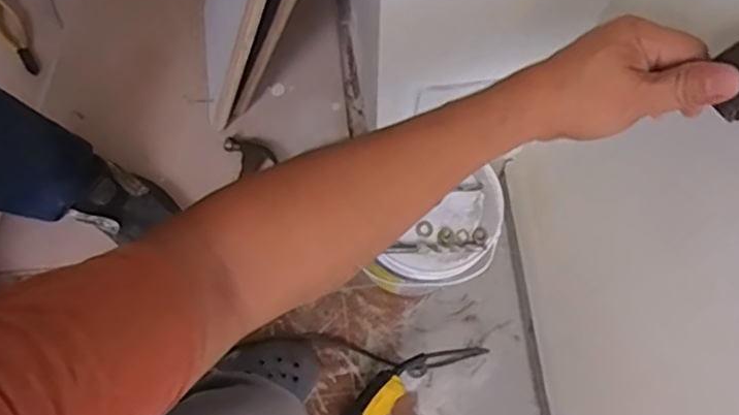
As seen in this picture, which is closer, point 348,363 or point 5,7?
point 348,363

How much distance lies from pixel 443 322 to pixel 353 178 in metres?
0.57

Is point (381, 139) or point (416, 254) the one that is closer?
point (381, 139)

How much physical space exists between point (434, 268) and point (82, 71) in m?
0.65

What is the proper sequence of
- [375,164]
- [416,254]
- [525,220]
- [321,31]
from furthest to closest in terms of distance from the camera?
[321,31]
[525,220]
[416,254]
[375,164]

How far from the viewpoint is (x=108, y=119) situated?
1007 mm

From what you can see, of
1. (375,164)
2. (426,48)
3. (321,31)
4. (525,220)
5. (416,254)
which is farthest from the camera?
(321,31)

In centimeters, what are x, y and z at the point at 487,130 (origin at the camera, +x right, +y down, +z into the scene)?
(7.2, -4.7, 39.9)

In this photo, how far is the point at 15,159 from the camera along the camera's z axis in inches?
27.41

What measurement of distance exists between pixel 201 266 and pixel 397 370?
1.760 ft

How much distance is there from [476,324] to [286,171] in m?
0.59

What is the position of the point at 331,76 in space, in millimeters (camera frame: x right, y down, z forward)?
(-58, -201, 1010)

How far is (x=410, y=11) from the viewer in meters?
0.52

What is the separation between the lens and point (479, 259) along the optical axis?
0.75 meters

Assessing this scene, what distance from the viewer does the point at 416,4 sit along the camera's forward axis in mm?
509

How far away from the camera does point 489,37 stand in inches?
21.64

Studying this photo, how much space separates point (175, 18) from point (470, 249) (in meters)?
0.63

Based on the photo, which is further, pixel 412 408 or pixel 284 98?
pixel 284 98

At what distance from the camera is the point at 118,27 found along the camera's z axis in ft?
3.39

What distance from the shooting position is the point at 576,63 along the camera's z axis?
0.39 meters

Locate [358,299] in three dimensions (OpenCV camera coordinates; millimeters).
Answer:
(-15, 129, 911)

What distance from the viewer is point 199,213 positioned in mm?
362

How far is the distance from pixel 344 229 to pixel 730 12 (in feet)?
0.85
